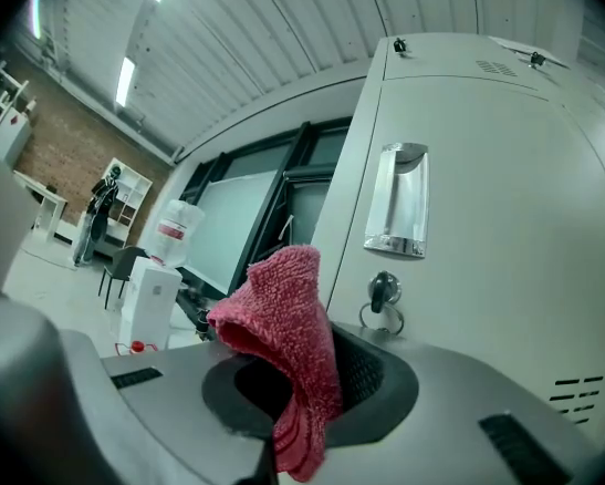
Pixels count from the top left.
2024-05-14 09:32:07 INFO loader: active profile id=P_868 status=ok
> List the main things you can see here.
Cloth, gripper, metal cabinet, key, water dispenser, chair, shelves, windows
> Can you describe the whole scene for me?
A gripper is in the foreground with a pinkish-red cloth at its opening, next to a pale metal cabinet with a key in its lock. Behind it is a room with dark-framed windows, a water dispenser, a chair and white shelves against a brick wall. The view is tilted, and a light is on at the ceiling.
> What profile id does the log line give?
P_868
> depth from camera for the spot at x=230, y=161
2.48 metres
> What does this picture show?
It shows a tilted, wide view of a room from a gripper with a pinkish-red cloth, beside a pale metal cabinet.
> Of the handle located at x=395, y=199 and the cloth located at x=288, y=317, which one is farther from the camera?
the handle
> From the camera, how far is the spot at x=246, y=214?
1.57 metres
